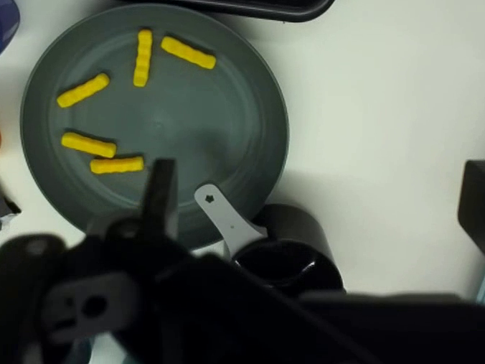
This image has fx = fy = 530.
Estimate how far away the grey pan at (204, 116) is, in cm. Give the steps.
Actual span ≈ 25.1 cm
Opposite edges: (22, 100), (287, 144)
Span in pixels = sqrt((287 - 22)^2 + (144 - 100)^2) = 269 px
Depth = focal length * actual span / span in pixels = 530 * 25.1 / 269 = 49.5 cm
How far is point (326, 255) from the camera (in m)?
0.482
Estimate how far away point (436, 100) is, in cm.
51.3
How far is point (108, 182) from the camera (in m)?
0.543
